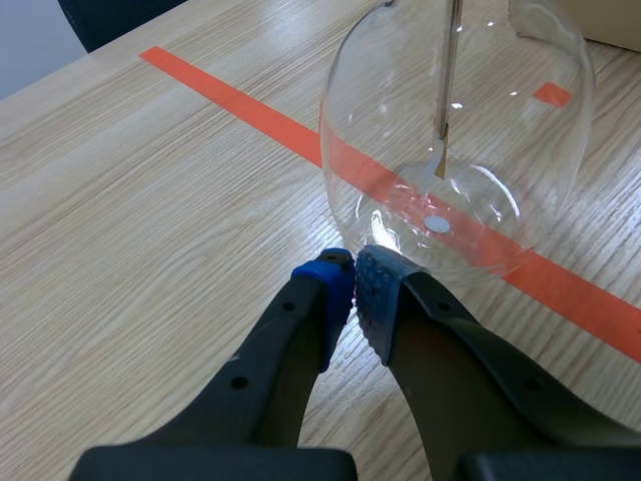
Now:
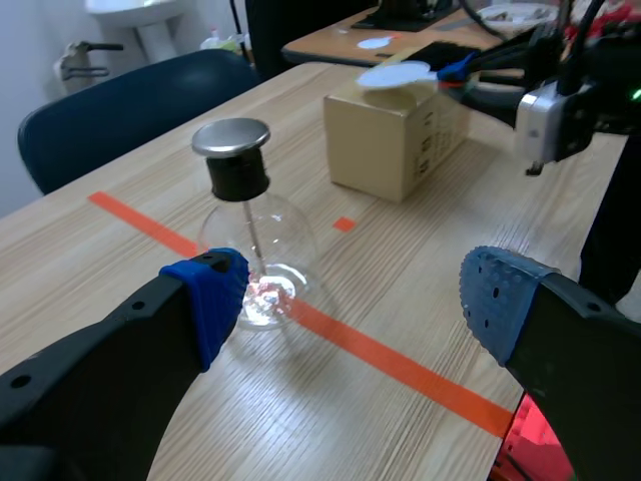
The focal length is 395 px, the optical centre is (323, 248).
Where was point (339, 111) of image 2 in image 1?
out of view
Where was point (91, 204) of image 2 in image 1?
[146, 63]
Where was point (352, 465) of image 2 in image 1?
out of view
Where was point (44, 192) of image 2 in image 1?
[87, 50]
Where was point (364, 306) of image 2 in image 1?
[635, 253]
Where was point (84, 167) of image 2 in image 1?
[138, 19]
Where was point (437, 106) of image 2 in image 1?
out of view
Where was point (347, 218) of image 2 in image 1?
[560, 87]
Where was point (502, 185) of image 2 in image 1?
out of view
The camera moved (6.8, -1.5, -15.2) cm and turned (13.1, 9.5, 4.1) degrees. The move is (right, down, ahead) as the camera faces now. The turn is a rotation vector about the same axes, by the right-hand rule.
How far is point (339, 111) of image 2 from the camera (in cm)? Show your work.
Match in image 1: out of view, so can't triangulate
Estimated depth ~ 40.1 cm
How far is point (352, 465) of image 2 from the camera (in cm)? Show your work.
Match in image 1: out of view, so can't triangulate
Estimated depth ~ 23.7 cm
